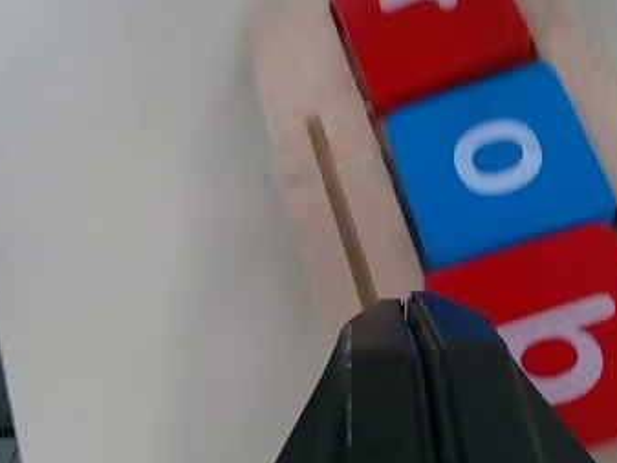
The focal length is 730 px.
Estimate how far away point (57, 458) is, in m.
0.148
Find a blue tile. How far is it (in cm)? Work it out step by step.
Location: (497, 161)
Endpoints: (403, 196), (585, 137)
Apparent span = sqrt((585 - 403)^2 + (196 - 137)^2) = 191 px
Physical span ≈ 3.4 cm
Depth = focal length * physical span / apparent span = 730 * 3.4 / 191 = 13.0 cm
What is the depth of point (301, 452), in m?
0.068
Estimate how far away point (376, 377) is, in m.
0.072
